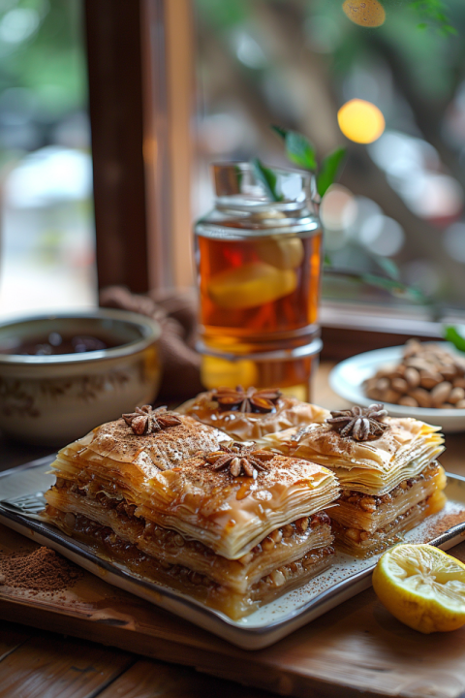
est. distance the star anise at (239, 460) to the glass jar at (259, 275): 6.1 inches.
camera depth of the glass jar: 23.0 inches.
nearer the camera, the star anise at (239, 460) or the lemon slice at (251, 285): The star anise.
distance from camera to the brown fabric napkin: 26.3 inches.
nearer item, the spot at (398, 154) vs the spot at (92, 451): The spot at (92, 451).
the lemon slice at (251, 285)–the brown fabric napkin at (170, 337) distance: 3.9 inches.
